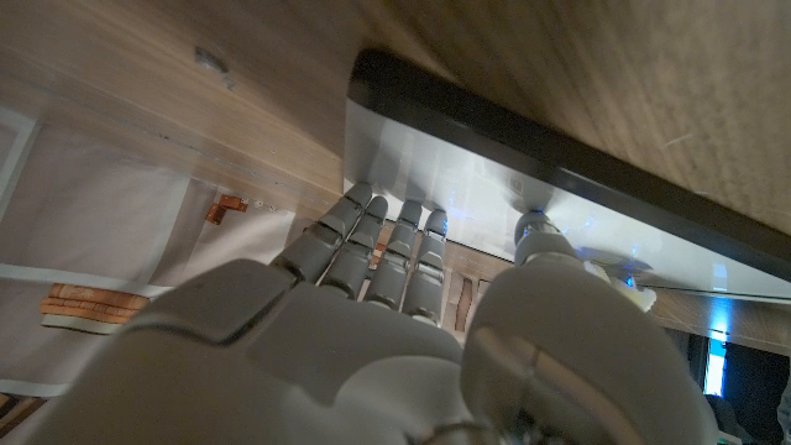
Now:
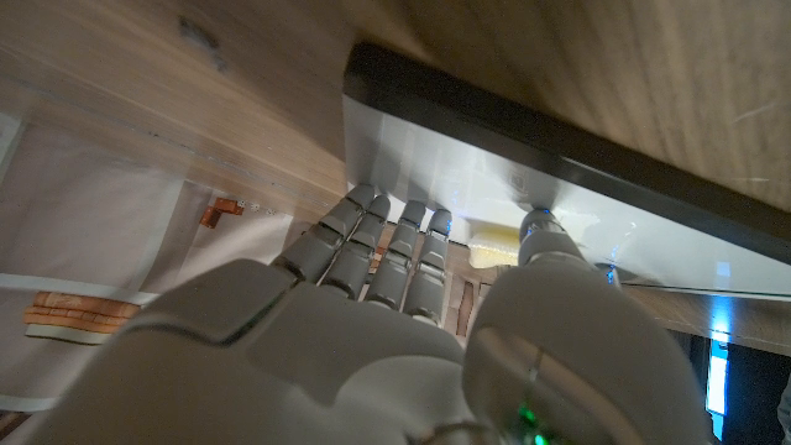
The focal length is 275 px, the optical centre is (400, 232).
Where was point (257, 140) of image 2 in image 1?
[261, 145]
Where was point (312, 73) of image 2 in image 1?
[310, 94]
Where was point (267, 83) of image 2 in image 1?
[271, 99]
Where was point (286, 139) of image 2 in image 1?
[288, 144]
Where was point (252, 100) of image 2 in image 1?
[257, 112]
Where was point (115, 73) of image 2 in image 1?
[131, 85]
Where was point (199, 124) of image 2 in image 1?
[207, 129]
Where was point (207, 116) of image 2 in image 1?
[214, 123]
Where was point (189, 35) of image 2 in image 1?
[202, 60]
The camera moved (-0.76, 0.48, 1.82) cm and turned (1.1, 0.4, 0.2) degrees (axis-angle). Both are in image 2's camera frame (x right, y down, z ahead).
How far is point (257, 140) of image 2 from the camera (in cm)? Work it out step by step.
Same point in image 1: (261, 145)
Lens distortion: small
Without the rotation = (261, 145) rotated by (-1.1, -0.4, -0.2) degrees = (259, 151)
Parallax in y = 151 - 140 = 11 px
Pixels from centre = 151 - 232 = -81 px
Depth = (focal length × move down - pixels from centre × move ahead) / parallax = (275 × 0.48 - (-81) × 1.82) / 11 = (132 - (-147.42)) / 11 = 279.42 / 11 = 25.4 cm
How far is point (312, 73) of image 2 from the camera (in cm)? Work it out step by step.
Same point in image 1: (310, 94)
Lens distortion: small, but non-square pixels can throw off triangulation
Depth ≈ 13.6 cm
